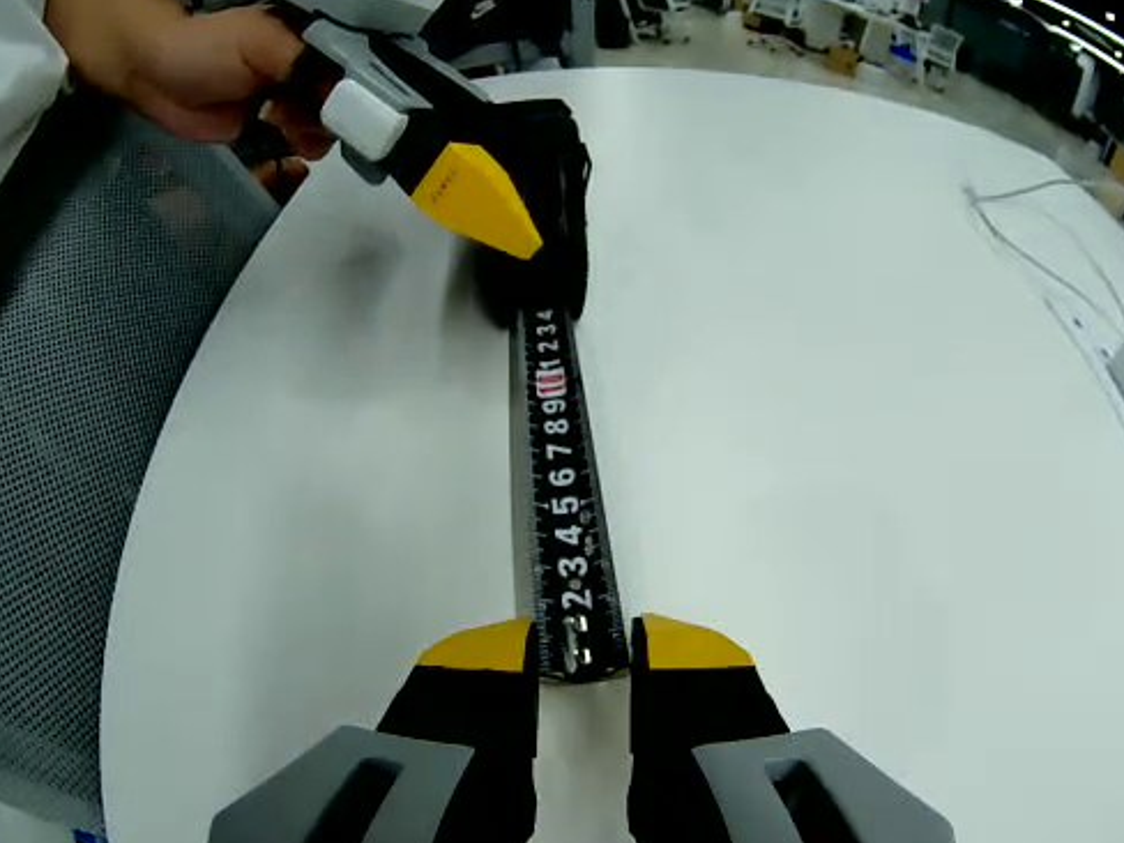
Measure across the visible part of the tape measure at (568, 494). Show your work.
True size ~ 2.0 cm
Edge pixels: (529, 499), (600, 491)
Apparent size = sqrt((600 - 529)**2 + (499 - 491)**2) = 71 px
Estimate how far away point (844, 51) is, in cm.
286.4
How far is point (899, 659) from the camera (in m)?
0.12
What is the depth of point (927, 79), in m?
2.91
